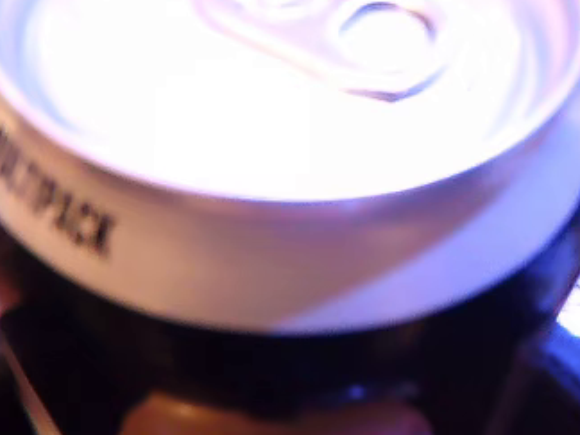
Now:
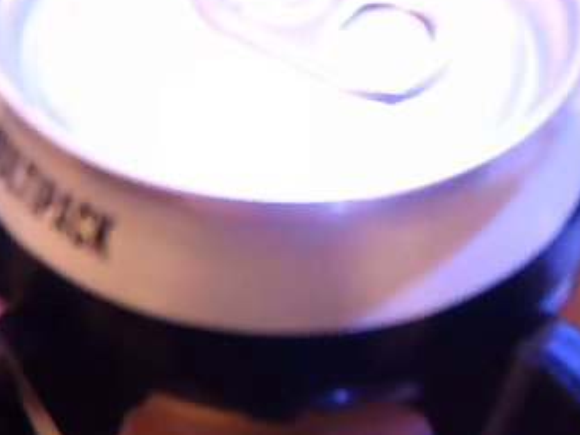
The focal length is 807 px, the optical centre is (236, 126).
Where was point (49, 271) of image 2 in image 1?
on the gripper
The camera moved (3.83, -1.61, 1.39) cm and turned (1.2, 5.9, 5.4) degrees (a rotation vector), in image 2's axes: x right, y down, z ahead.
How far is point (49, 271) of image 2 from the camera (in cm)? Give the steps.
In image 1: it moves with the camera, so can't triangulate
Depth by eye ≈ 5.9 cm
